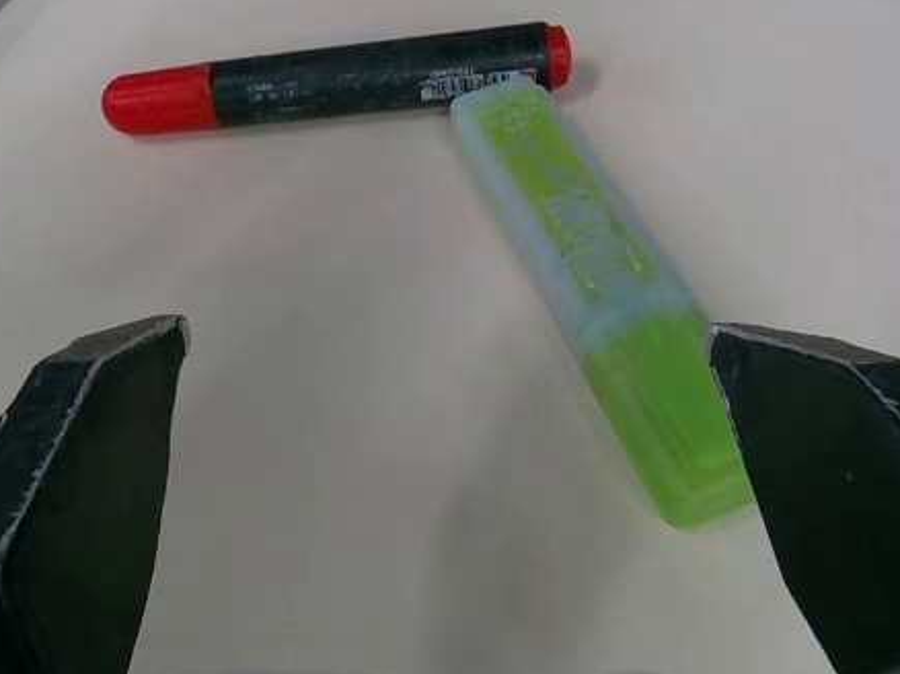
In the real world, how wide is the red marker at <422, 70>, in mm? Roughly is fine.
18
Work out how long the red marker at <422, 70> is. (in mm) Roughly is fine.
126
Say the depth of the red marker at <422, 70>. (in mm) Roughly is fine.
213
